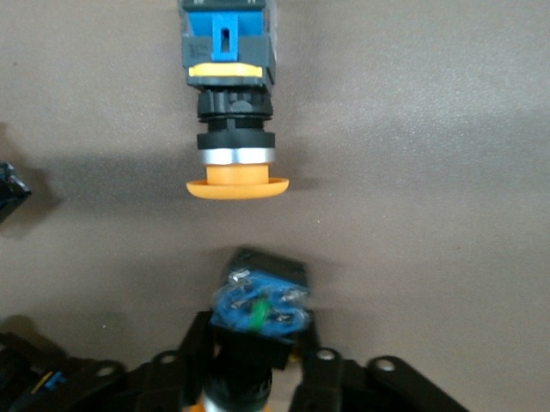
Can you measure the point at (491,273) to the yellow button seen at (258,309)? Answer: approximately 4.1 inches
Tell me the distance from the viewpoint to the yellow button seen at (258,309). Answer: approximately 5.2 inches
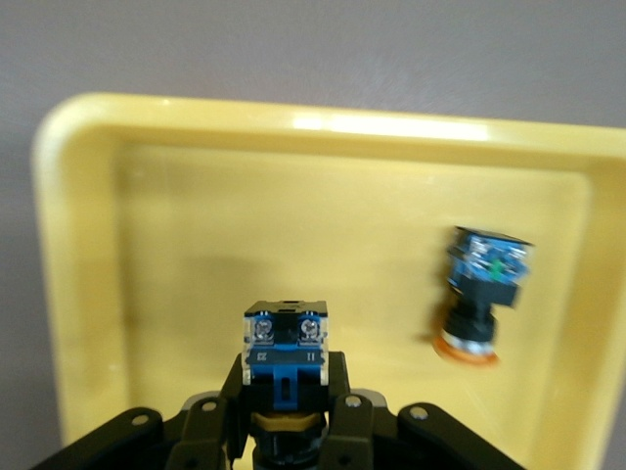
Can you measure the button seen at (479,284) to the point at (111,68)? Answer: approximately 9.1 inches
Tell me the distance from the viewpoint to the button seen at (479,284). Answer: approximately 8.1 inches
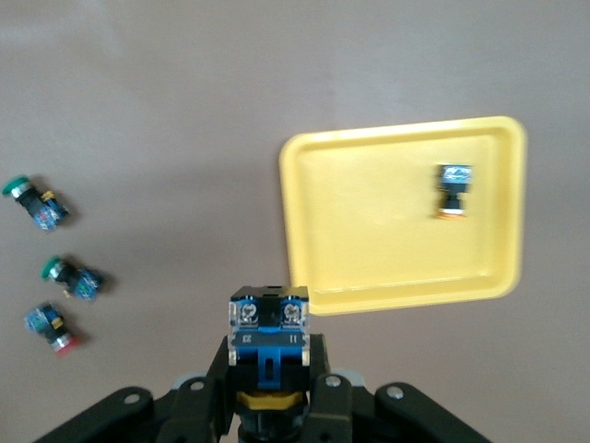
Can you measure the yellow button seen at (268,323) to the point at (82,272)? Answer: approximately 19.5 inches
Tell me the distance from the viewpoint to the yellow button seen at (268,323). Answer: approximately 5.5 inches
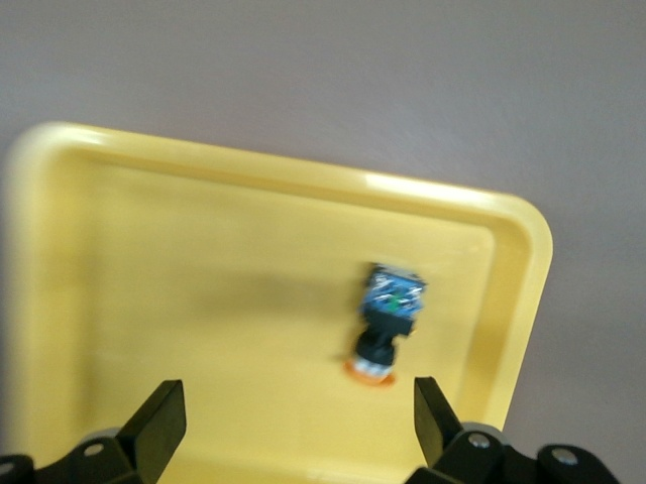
Can you measure the tray floor seen at (202,251) to the point at (114,111)? Answer: approximately 4.3 inches
Tell me the distance from the viewpoint to the tray floor seen at (202,251). Answer: approximately 10.7 inches
